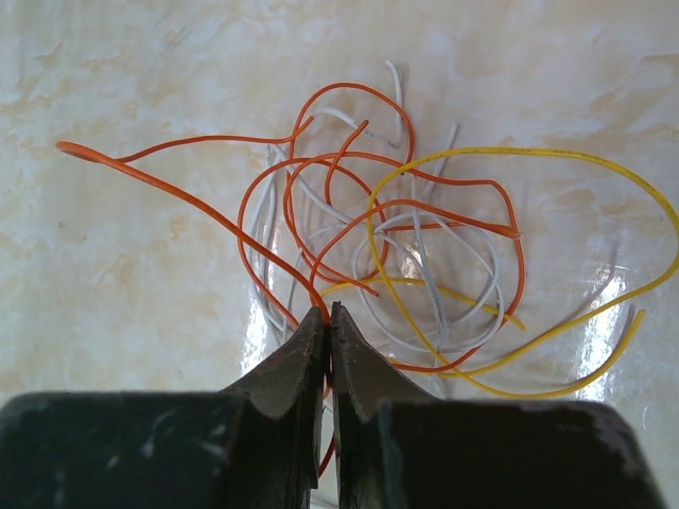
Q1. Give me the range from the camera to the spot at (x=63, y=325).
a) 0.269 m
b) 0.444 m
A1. a)

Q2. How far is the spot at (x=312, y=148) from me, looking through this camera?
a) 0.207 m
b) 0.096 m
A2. a)

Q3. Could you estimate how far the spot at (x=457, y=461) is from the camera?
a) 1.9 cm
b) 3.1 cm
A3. b)

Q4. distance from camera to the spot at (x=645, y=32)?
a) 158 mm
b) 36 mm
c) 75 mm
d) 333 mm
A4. a)

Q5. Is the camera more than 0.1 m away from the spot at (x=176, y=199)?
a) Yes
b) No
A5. a)

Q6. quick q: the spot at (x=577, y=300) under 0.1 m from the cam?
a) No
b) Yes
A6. a)

